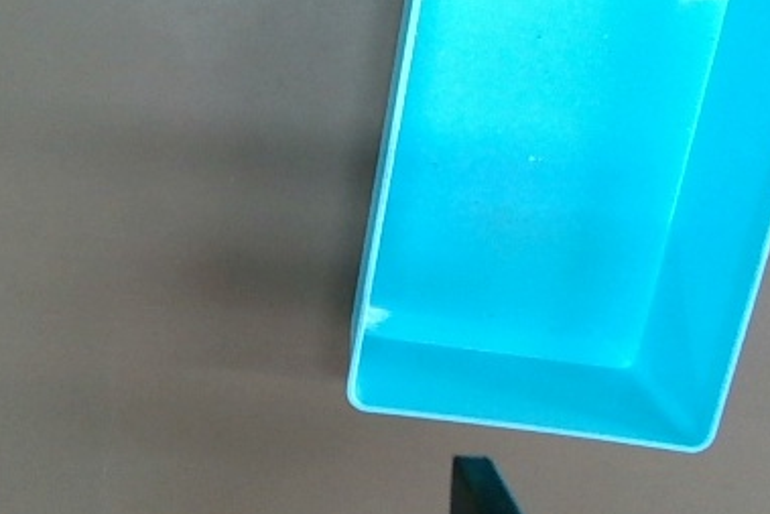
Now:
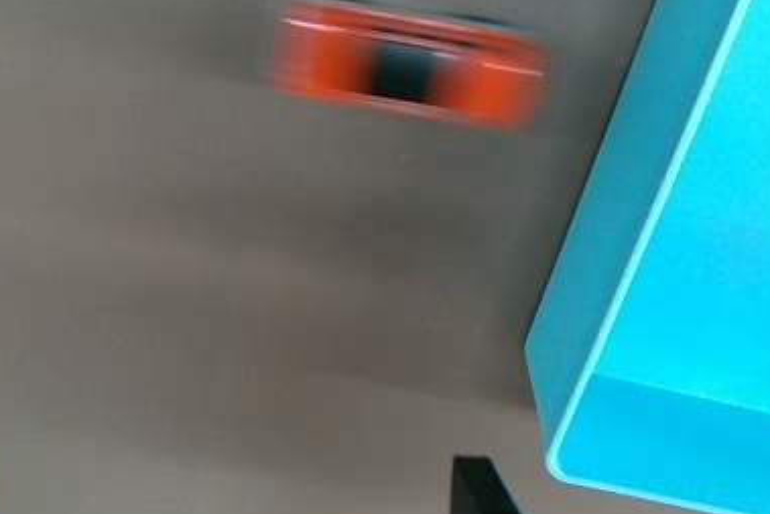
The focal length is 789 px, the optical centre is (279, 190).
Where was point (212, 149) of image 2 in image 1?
[83, 188]
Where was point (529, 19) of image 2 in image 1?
[307, 65]
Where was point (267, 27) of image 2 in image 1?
[114, 90]
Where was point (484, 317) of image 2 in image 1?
[315, 304]
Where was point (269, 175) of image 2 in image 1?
[129, 204]
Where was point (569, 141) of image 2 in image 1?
[355, 154]
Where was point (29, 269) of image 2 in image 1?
out of view
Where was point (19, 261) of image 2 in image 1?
out of view
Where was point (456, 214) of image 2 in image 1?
[278, 221]
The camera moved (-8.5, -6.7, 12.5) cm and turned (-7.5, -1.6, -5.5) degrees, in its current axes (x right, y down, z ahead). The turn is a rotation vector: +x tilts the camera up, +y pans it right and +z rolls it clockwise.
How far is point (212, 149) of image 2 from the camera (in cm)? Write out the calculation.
Match in image 1: (83, 188)
Lens distortion: small
With the camera's turn undone = (83, 188) rotated by (7.5, 1.6, 5.5) degrees = (110, 67)
Shift in x = 110 - 212 = -102 px
Pixels from centre = 110 - 279 = -169 px
Depth = (focal length * move right - pixels from centre * move ahead) / shift = (789 * (-8.5) - (-169) * 12.5) / (-102) = (-6706.5 - (-2112.5)) / (-102) = -4594 / (-102) = 45.0 cm
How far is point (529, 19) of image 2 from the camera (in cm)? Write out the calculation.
Match in image 1: (307, 65)
Lens distortion: small
With the camera's turn undone = (307, 65) rotated by (7.5, 1.6, 5.5) degrees = (348, -39)
Shift in x = 348 - 529 = -181 px
Pixels from centre = 348 - 279 = 69 px
Depth = (focal length * move right - pixels from centre * move ahead) / shift = (789 * (-8.5) - 69 * 12.5) / (-181) = (-6706.5 - 862.5) / (-181) = -7569 / (-181) = 41.8 cm
